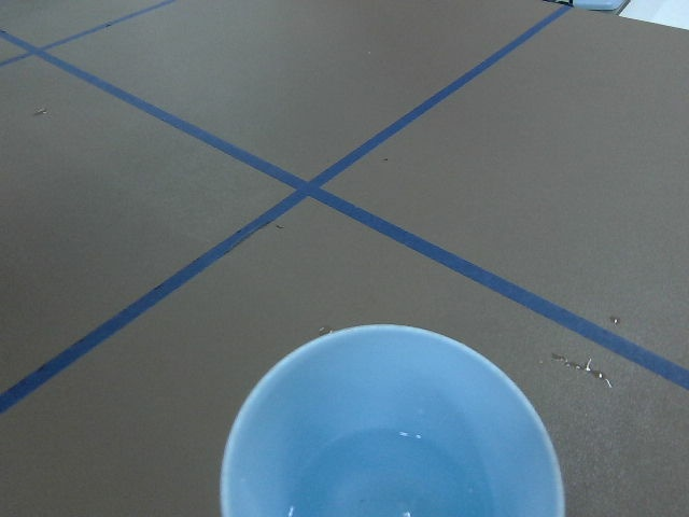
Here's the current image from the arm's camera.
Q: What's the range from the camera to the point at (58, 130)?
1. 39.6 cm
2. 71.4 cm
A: 1
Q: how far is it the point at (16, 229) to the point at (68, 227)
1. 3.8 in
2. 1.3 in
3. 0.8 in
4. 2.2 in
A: 2
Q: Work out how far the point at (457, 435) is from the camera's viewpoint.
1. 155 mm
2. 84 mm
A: 1
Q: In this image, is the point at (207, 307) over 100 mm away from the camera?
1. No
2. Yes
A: 2
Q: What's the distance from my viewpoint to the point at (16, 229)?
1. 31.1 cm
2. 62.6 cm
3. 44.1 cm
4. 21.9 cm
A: 1
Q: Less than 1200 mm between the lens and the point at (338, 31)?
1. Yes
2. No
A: 1
